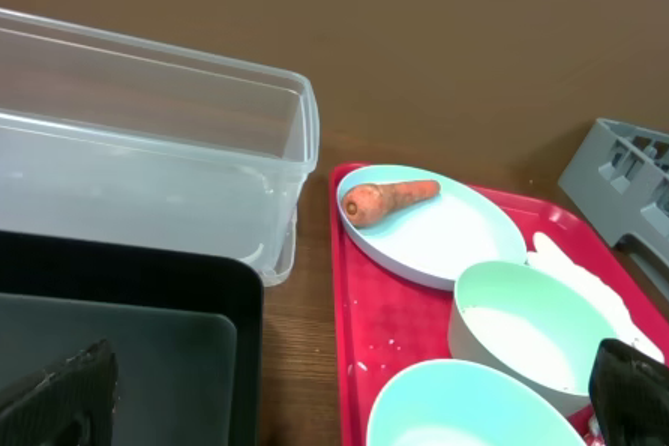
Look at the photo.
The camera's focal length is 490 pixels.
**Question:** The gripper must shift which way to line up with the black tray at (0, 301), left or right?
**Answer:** left

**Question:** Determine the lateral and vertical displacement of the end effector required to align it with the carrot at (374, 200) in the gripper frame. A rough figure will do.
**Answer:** 13 millimeters to the right, 121 millimeters down

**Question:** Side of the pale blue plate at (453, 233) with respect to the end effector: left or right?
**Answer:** right

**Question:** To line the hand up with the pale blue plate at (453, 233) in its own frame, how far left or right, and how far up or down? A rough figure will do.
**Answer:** 92 millimeters to the right, 173 millimeters down

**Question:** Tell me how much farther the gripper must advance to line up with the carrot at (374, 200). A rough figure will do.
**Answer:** 307 millimeters

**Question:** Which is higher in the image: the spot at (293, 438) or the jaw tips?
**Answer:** the jaw tips

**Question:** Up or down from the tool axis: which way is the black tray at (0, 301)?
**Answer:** down

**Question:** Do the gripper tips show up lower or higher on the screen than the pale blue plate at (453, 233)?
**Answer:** lower

